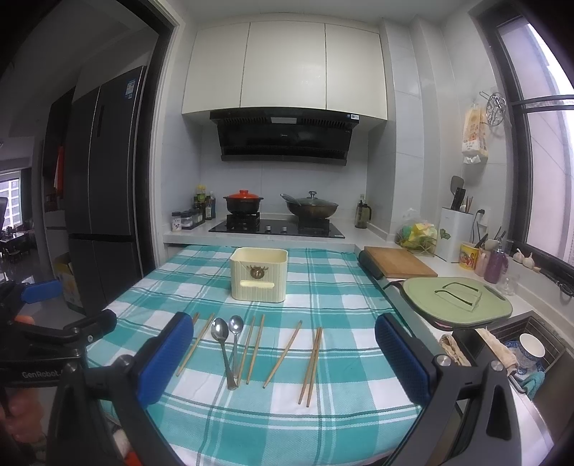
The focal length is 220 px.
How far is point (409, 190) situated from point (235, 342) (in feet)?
3.750

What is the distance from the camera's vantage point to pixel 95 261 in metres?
1.112

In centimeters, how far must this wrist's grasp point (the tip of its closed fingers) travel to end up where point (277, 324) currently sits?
43.2

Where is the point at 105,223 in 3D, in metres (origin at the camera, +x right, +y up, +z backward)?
(-1.110, 0.153, -1.040)

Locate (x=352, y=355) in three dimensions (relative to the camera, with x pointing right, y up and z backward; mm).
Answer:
(149, -232, -420)

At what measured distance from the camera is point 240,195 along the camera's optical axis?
1310mm

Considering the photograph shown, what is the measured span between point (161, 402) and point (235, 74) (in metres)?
1.514

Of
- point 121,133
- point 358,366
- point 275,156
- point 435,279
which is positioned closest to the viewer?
point 358,366

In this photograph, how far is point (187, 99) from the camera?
1.056 meters

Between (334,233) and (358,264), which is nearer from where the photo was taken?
(358,264)

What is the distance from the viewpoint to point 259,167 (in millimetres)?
1539

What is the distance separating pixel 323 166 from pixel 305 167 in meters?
0.136

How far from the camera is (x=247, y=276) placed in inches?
23.96

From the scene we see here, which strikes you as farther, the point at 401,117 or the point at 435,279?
the point at 401,117

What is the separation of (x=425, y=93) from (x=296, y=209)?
3.579 ft

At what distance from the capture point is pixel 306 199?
1302 millimetres

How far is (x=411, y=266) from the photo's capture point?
0.720m

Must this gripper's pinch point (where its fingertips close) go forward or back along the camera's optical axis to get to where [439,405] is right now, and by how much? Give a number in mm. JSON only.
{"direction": "back", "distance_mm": 86}

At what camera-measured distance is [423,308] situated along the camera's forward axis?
44.9cm

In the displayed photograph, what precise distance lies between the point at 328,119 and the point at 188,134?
90.2 centimetres

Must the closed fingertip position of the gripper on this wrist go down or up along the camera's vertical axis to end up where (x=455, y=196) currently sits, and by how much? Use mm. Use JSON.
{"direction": "up", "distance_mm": 281}

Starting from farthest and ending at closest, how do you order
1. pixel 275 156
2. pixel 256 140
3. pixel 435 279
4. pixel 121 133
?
1. pixel 275 156
2. pixel 256 140
3. pixel 121 133
4. pixel 435 279

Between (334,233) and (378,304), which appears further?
(334,233)

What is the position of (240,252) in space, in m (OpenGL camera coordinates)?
(-0.134, -0.013, -0.693)

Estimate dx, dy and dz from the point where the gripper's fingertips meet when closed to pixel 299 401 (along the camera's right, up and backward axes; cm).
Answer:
(2.6, -22.1, -17.5)

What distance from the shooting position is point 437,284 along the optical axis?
0.570 m

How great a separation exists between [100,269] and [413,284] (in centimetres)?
174.0
